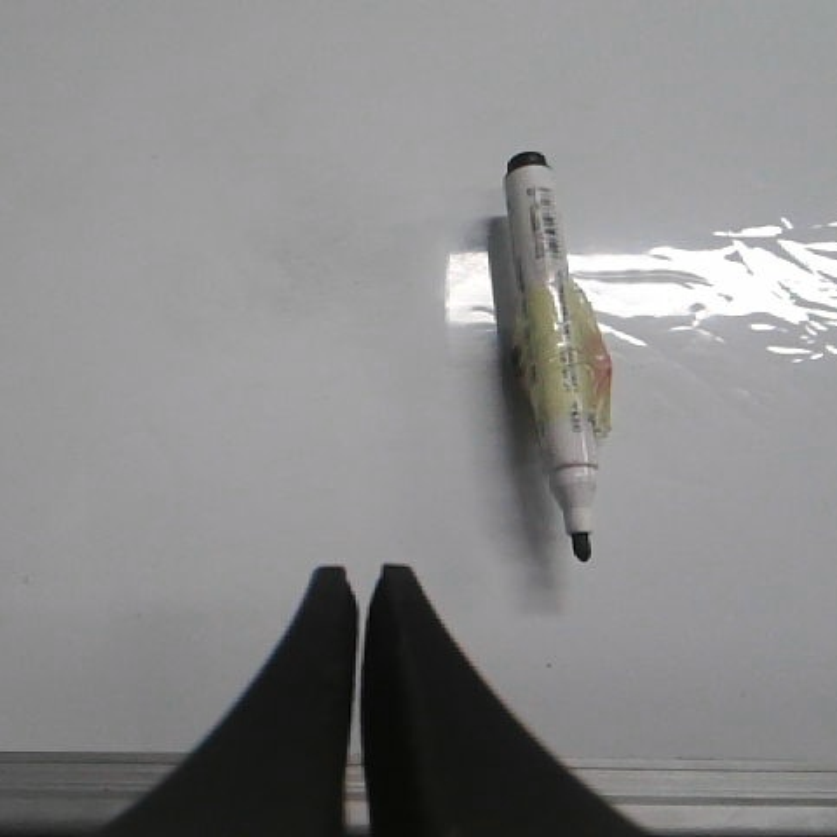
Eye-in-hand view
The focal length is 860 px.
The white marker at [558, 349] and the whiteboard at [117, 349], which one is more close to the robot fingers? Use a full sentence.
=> The hand is nearer to either the white marker at [558, 349] or the whiteboard at [117, 349], and that one is the white marker.
